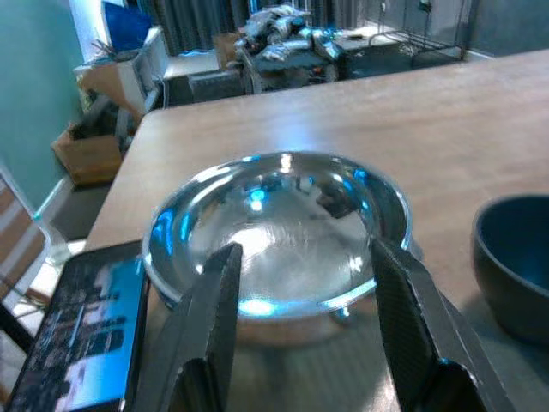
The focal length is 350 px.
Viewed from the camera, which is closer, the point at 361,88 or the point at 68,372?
the point at 68,372

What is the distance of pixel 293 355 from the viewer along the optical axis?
0.23 meters

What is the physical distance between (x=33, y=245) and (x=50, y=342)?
0.65 meters

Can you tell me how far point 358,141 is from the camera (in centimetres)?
47.0

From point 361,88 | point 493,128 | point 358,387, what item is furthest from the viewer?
point 361,88

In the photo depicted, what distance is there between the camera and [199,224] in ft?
0.96

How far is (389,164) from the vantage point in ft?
1.35

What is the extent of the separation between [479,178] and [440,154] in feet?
0.21

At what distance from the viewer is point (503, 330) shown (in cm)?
22.2

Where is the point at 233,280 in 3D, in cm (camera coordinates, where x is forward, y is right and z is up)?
(9.6, -1.2, -2.1)

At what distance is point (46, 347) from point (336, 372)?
0.19 metres

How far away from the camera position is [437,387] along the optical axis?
68 millimetres

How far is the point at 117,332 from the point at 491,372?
0.23 m

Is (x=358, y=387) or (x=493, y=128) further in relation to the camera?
(x=493, y=128)

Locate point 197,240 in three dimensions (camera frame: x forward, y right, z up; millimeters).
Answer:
(281, -64, -29)

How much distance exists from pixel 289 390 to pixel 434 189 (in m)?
0.25

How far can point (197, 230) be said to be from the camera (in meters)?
0.29

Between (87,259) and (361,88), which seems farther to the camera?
(361,88)

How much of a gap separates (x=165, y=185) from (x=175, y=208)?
0.486 feet

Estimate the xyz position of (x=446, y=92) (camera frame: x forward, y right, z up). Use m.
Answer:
(0.593, 0.288, 0.191)

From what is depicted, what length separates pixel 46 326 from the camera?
0.24 metres

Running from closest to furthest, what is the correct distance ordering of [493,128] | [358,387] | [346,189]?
[358,387], [346,189], [493,128]

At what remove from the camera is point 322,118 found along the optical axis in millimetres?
549
